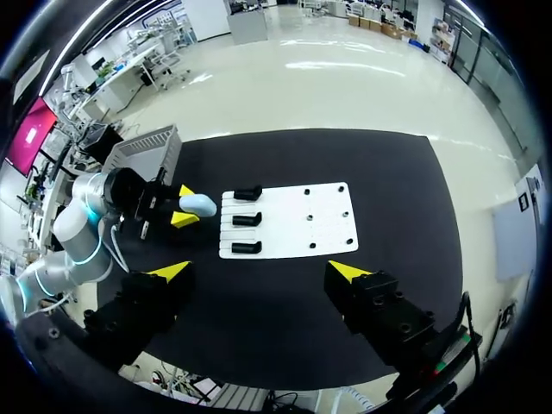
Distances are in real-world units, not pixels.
d(pixel (x=135, y=259), pixel (x=200, y=333)): 0.272 meters
which farther pixel (x=331, y=151) vs pixel (x=198, y=58): pixel (x=198, y=58)
pixel (x=229, y=67) or pixel (x=337, y=143) farther away: pixel (x=229, y=67)
extra depth of pixel (x=366, y=163) over pixel (x=200, y=333): 0.103 meters
distance from pixel (x=337, y=143) to pixel (x=229, y=67): 2.702 meters
pixel (x=135, y=259) distance from lens: 0.401 meters
measured distance pixel (x=366, y=163) to pixel (x=198, y=58): 4.042 meters
